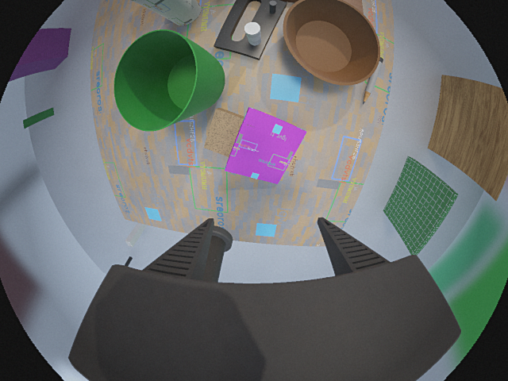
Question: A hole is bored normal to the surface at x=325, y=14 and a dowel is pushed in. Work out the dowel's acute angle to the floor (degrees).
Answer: About 25 deg.

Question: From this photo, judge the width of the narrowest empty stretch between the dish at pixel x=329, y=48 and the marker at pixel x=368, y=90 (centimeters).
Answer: About 3 cm.

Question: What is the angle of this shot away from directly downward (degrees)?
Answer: About 33 deg.

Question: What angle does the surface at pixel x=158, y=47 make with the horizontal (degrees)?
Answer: About 89 deg.

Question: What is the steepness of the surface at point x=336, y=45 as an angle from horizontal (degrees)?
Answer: About 0 deg.

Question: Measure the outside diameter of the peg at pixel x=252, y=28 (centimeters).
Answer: About 2 cm.

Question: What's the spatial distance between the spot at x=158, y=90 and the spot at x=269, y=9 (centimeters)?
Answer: About 21 cm.

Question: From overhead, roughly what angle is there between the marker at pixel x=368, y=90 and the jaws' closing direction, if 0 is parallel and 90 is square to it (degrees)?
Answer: About 73 deg.

